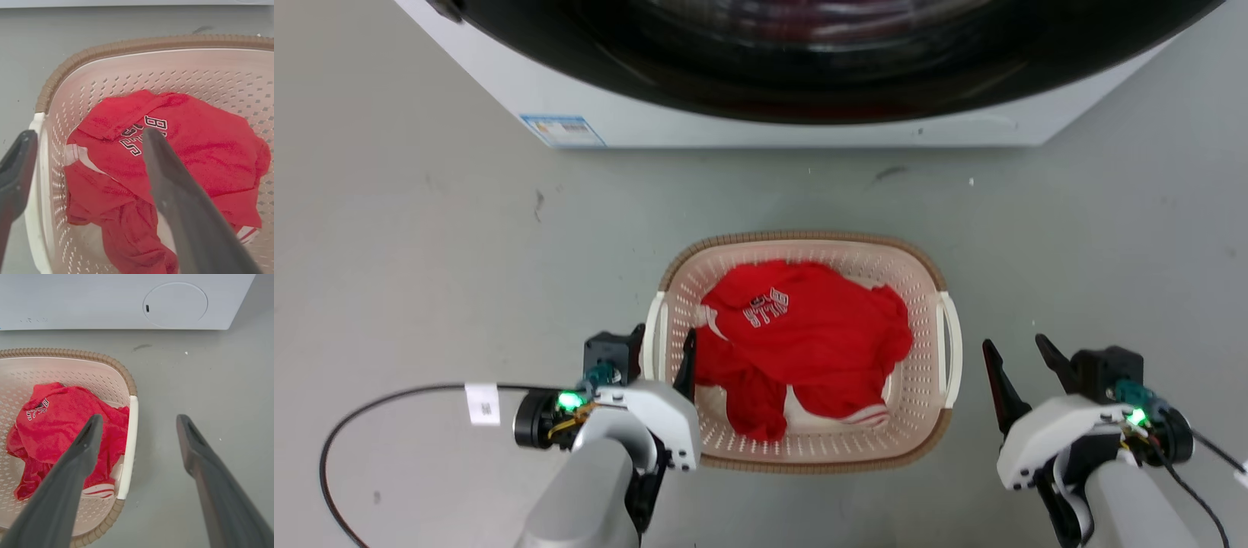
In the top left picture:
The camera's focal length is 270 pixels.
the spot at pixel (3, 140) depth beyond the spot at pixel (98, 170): 2.0 inches
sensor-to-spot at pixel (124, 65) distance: 11.3 inches
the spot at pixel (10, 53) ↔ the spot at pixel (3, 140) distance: 5.5 inches
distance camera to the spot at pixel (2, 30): 15.3 inches
